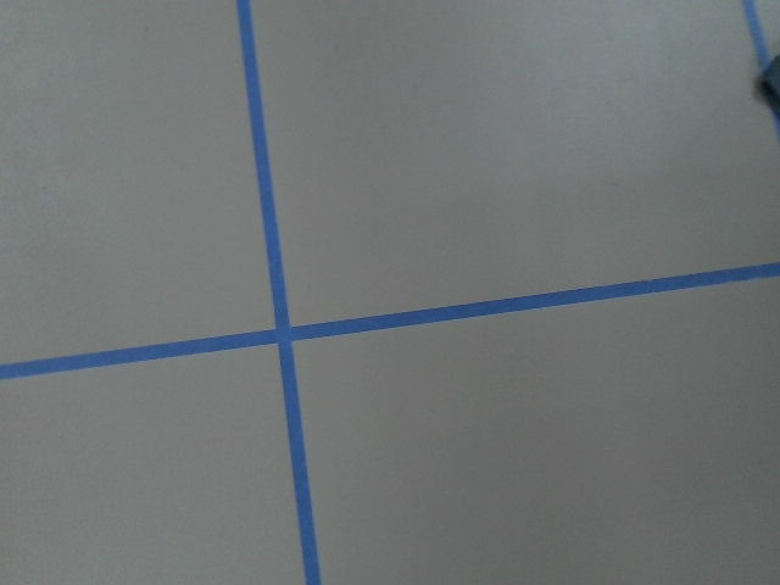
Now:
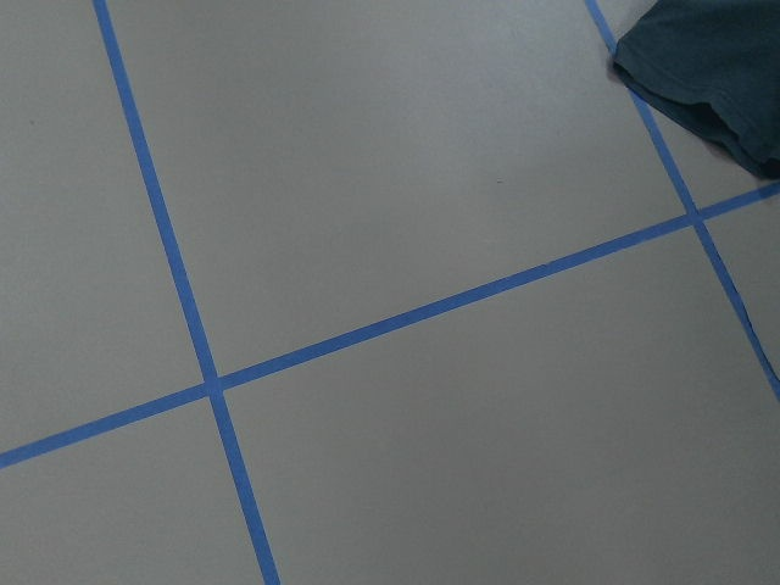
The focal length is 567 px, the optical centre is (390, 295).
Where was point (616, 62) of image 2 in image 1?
[765, 81]
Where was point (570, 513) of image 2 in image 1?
[619, 540]
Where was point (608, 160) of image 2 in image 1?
[735, 183]
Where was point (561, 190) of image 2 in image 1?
[678, 206]
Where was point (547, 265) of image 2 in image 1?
[648, 281]
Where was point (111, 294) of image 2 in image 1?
[198, 220]
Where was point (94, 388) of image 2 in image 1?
[166, 311]
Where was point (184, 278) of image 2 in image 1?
[274, 219]
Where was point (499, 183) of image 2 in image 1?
[614, 185]
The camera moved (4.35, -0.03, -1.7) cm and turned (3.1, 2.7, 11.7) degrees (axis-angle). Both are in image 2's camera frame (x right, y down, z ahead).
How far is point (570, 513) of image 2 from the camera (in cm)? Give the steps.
Same point in image 1: (619, 540)
Lens distortion: small
Corrected for the turn = (619, 540) rotated by (-3.1, -2.7, -11.7) degrees = (641, 522)
Disparity in x = 641 − 570 = 71 px
Pixels from centre = 641 − 390 = 251 px
Depth = (focal length × move right − pixels from centre × move ahead) / disparity = (567 × 4.35 − 251 × (-1.7)) / 71 = (2466.45 − (-426.7)) / 71 = 2893.15 / 71 = 40.7 cm
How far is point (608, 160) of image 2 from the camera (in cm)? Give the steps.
Same point in image 1: (735, 183)
Lens distortion: small
Corrected for the turn = (735, 183) rotated by (-3.1, -2.7, -11.7) degrees = (670, 155)
Disparity in x = 670 − 608 = 62 px
Pixels from centre = 670 − 390 = 280 px
Depth = (focal length × move right − pixels from centre × move ahead) / disparity = (567 × 4.35 − 280 × (-1.7)) / 62 = (2466.45 − (-476)) / 62 = 2942.45 / 62 = 47.5 cm
